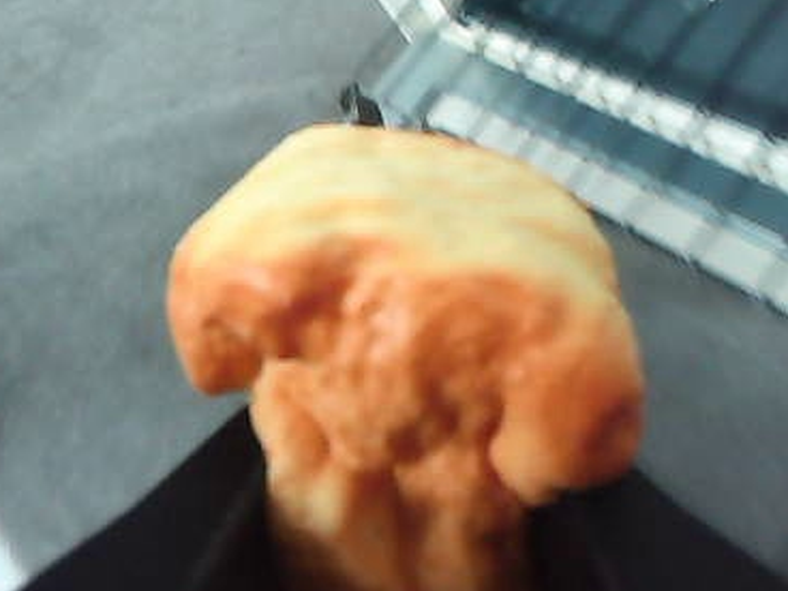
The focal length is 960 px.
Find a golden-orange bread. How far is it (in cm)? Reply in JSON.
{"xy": [407, 292], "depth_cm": 8.0}
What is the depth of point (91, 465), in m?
0.44
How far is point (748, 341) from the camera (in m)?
0.34
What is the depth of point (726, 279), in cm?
35.1
